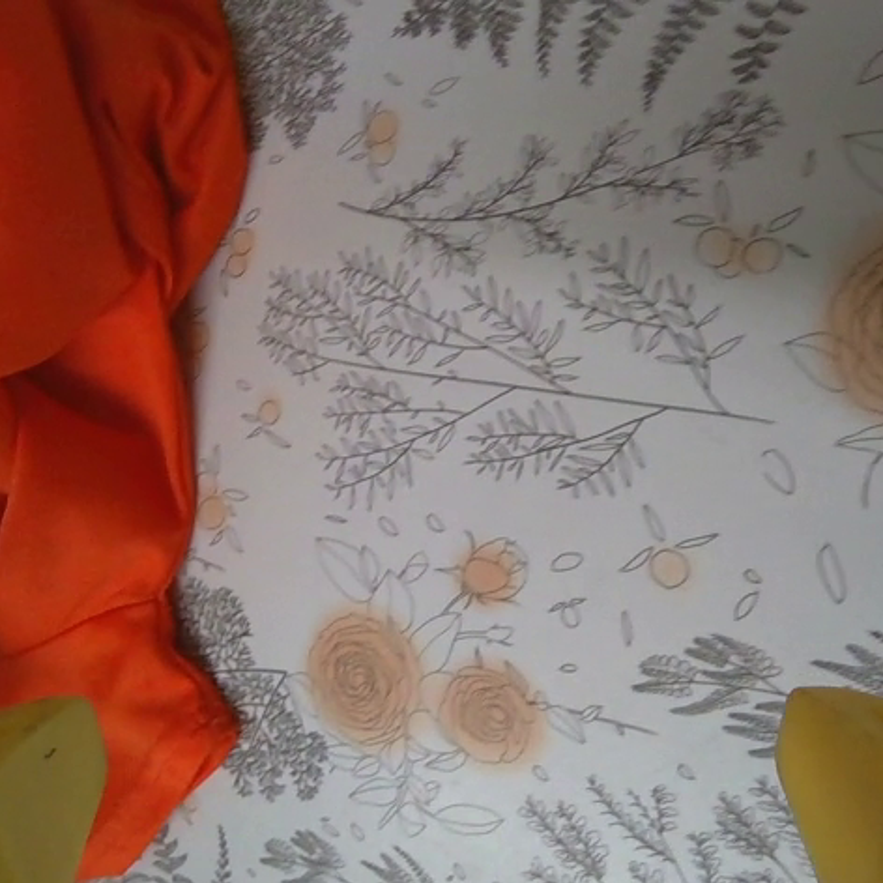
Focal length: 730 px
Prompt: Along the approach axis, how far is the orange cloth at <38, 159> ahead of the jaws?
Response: 0.133 m.

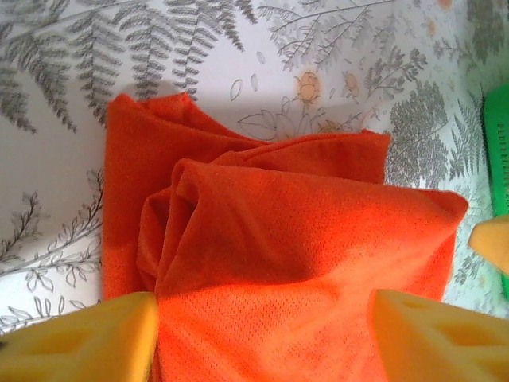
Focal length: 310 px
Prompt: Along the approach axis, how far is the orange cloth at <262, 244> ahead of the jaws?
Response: 0.013 m.

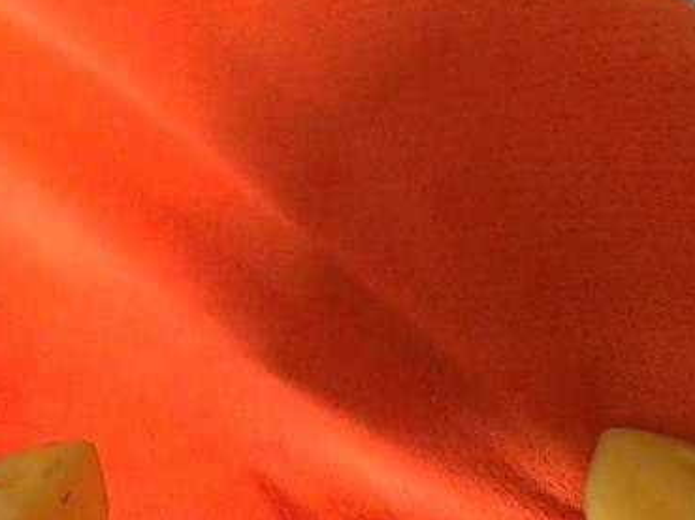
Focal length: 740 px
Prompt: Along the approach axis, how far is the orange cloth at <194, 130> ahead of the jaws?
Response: 0.036 m.

